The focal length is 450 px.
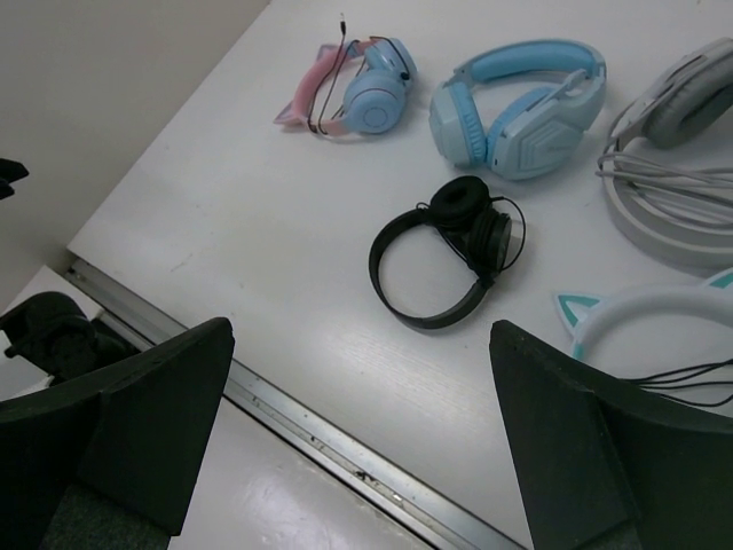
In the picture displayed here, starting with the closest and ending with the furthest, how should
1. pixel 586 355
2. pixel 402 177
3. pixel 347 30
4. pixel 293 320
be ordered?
pixel 586 355 → pixel 293 320 → pixel 402 177 → pixel 347 30

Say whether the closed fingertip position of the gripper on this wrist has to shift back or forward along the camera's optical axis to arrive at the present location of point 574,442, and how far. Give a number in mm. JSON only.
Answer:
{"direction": "back", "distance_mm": 62}

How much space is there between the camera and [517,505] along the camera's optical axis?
38.9cm

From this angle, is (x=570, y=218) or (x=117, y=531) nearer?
(x=117, y=531)

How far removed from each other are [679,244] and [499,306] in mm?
173

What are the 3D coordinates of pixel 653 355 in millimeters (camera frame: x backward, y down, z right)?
(-407, 77, 253)

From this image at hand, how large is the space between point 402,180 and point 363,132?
0.10 meters

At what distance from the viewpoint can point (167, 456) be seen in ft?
0.34

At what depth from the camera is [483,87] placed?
0.62 metres

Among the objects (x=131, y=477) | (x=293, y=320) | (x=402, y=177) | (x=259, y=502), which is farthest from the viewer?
(x=402, y=177)

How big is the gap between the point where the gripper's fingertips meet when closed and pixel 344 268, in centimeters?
41.3

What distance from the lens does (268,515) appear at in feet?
1.47

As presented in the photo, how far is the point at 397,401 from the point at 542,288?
0.19 m

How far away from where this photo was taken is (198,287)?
626 mm

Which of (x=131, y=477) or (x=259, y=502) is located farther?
(x=259, y=502)

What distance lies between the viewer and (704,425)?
65 millimetres

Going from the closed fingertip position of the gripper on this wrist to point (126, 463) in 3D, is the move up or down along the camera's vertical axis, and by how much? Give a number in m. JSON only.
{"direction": "down", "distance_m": 0.019}

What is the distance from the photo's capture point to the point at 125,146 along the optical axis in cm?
78.5

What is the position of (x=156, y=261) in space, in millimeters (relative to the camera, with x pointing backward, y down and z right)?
(-677, -15, -333)

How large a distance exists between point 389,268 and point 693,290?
30.3 cm

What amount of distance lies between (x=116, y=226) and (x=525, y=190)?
649 millimetres

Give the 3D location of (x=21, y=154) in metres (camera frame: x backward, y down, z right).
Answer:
(-0.664, -0.176, -0.531)

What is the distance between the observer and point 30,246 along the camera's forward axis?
719 mm

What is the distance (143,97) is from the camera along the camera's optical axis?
78.2 cm

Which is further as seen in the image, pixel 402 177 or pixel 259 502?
pixel 402 177

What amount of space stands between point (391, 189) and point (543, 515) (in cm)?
51.8

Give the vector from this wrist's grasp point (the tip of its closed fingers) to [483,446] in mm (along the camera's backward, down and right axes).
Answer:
(-270, 144, 106)
